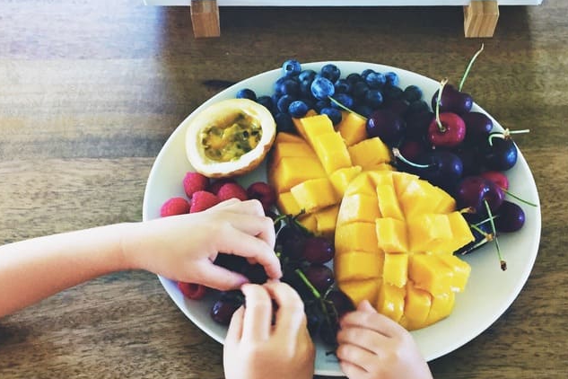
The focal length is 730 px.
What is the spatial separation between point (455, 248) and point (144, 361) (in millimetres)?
346

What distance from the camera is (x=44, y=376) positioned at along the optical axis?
0.75 meters

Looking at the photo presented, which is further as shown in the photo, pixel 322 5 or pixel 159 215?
pixel 322 5

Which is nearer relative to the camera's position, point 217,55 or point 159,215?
point 159,215

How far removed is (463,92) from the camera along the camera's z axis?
908 mm

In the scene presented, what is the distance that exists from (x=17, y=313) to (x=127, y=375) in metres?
0.15

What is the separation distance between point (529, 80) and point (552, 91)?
32 millimetres

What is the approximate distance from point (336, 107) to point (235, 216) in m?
0.19

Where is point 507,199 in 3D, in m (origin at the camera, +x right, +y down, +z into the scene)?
(0.26, 0.01, 0.82)

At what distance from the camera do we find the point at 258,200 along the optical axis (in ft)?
2.65

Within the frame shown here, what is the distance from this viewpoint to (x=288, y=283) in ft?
2.54

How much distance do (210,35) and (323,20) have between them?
15 cm

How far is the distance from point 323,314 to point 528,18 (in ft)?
1.71

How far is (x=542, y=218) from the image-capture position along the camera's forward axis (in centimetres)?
83

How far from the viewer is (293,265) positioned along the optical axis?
30.6 inches

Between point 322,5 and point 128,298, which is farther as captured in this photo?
point 322,5

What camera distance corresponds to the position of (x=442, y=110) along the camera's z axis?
84cm

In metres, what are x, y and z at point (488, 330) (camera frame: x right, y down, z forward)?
(0.22, 0.15, 0.77)

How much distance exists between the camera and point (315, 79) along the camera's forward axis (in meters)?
0.87

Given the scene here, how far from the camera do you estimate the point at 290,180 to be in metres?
0.82

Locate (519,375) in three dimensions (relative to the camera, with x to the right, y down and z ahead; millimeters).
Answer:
(246, 195, 736)
